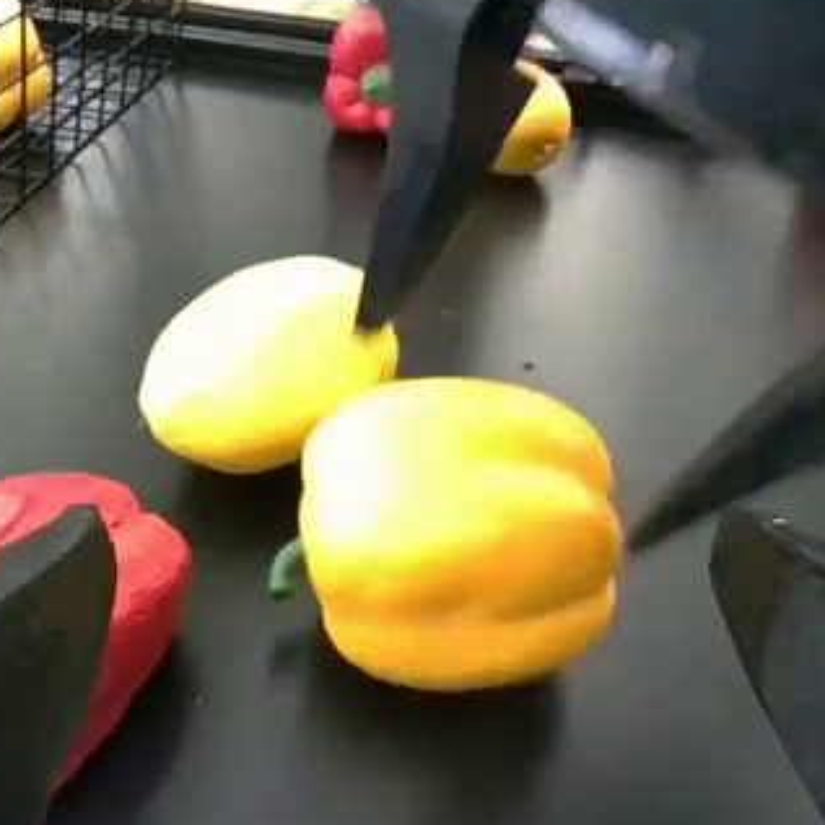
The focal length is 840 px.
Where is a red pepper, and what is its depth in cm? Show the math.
Pixel: (356, 73)
Edge pixels: (351, 15), (361, 131)
Size in the image = sqrt((361 - 351)^2 + (131 - 15)^2) = 116 px
Real size: about 6.2 cm
Distance from the camera = focal length * real size / size in the image = 840 * 6.2 / 116 = 44.9 cm
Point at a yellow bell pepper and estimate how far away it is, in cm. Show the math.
Pixel: (460, 543)
Edge pixels: (302, 534), (621, 534)
Size in the image = 621 - 302 = 319 px
Real size: about 7.4 cm
Distance from the camera = focal length * real size / size in the image = 840 * 7.4 / 319 = 19.5 cm
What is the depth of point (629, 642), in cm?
23.1
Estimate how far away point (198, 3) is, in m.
0.590
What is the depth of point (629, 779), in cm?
20.2
